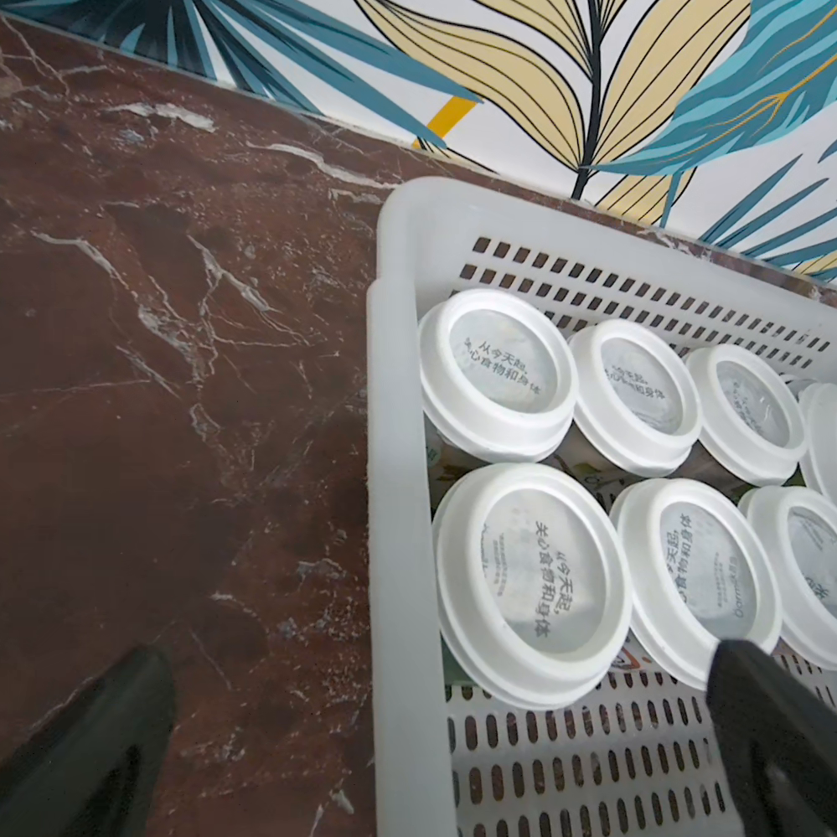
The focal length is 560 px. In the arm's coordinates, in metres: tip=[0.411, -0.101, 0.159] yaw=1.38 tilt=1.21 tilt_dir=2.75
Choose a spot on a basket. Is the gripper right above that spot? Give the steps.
Basket: pixel (403, 220)
Going straight down, the gripper lands at: (359, 704)
Error right in the picture ≈ 0.002 m
Error up in the picture ≈ 0.145 m
Picture right, in the arm's axes = (cos(yaw), sin(yaw)) = (cos(1.38), sin(1.38)) = (0.190, 0.982)
Picture up, in the arm's axes = (-sin(yaw), cos(yaw)) = (-0.982, 0.190)
Move = error right × picture right + error up × picture up = 0.002 × (0.190, 0.982) + 0.145 × (-0.982, 0.190) = (-0.142, 0.030) m
Target = tip + move = (0.411, -0.101) + (-0.142, 0.030) = (0.269, -0.071) m
Length of the move = √((-0.142)² + 0.030²) = 0.145 m
Lined up (within 0.02 m)? 0.145 ≥ 0.02, so no
